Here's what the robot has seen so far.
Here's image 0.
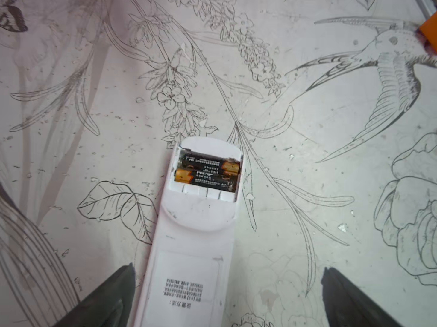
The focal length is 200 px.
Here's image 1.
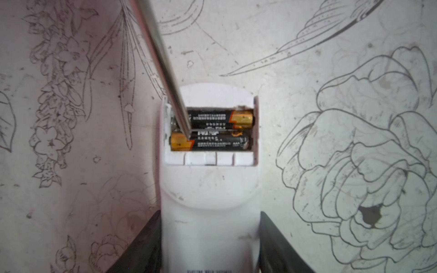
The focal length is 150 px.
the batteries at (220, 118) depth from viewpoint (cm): 8.4
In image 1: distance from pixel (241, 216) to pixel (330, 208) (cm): 6.6
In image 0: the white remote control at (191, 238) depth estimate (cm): 13.9
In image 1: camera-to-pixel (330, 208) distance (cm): 10.0
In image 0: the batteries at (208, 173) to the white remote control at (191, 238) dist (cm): 4.4
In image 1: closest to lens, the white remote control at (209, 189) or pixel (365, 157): white remote control at (209, 189)
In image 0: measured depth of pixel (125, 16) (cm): 19.6
